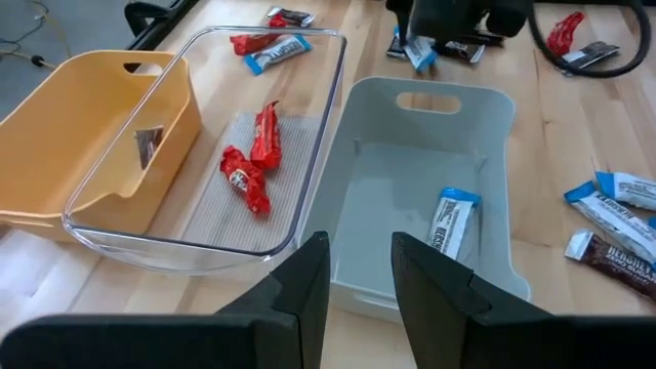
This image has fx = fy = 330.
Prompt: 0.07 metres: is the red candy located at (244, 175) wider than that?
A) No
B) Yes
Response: A)

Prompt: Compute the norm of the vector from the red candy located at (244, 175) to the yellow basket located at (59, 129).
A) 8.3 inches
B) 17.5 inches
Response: A)

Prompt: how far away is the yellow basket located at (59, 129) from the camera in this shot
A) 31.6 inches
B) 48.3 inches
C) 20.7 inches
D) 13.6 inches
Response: D)

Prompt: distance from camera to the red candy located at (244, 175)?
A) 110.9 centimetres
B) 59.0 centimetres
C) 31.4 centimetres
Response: C)

